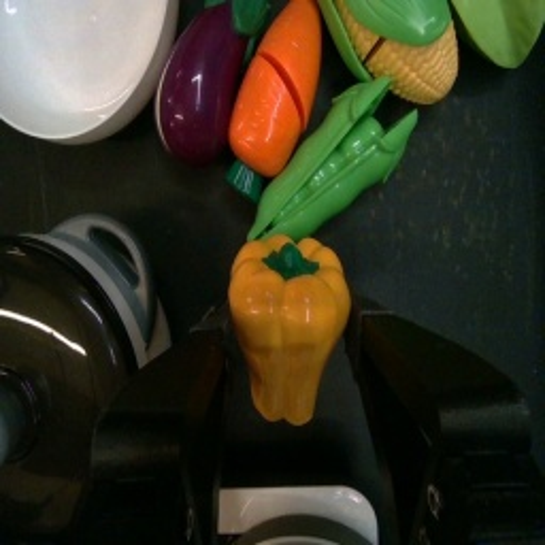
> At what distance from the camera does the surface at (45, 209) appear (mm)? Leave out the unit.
210
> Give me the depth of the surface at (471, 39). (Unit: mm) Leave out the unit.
160
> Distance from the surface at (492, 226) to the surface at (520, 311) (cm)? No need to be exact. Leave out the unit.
4
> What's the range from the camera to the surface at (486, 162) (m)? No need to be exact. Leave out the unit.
0.19
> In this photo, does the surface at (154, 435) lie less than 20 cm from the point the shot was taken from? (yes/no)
yes
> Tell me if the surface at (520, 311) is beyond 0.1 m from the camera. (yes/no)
yes
